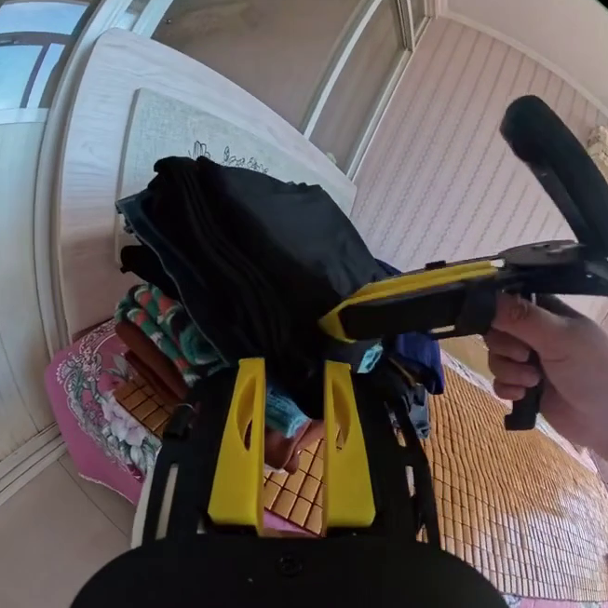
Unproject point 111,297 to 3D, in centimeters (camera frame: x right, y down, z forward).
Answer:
(-39.6, -3.1, 46.0)

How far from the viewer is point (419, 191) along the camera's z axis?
71.31 inches

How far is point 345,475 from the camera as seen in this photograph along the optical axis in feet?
0.207

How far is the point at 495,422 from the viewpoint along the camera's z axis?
0.739 m

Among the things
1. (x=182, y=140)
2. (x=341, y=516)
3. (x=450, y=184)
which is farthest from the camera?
(x=450, y=184)

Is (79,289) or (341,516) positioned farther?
(79,289)

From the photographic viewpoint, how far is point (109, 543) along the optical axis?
383 mm

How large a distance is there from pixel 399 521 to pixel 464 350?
161.3 centimetres

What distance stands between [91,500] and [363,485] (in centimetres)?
90.7

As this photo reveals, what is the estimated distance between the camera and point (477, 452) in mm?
541

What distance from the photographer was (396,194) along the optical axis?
1875mm

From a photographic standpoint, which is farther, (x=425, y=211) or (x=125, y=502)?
(x=425, y=211)

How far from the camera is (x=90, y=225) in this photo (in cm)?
36.2

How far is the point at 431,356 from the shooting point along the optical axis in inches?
16.29

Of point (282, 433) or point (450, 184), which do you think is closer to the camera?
point (282, 433)

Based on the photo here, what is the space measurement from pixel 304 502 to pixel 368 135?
224.6cm

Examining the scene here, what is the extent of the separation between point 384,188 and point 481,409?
167.9cm

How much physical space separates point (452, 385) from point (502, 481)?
15.86 inches

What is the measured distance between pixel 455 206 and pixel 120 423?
2206mm

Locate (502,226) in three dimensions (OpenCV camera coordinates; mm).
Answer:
(1470, -652, 1635)

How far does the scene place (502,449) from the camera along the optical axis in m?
0.604

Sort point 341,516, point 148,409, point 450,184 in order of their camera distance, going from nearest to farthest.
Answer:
point 341,516 < point 148,409 < point 450,184

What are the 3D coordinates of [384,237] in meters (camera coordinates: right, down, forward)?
(0.618, -0.529, 1.995)
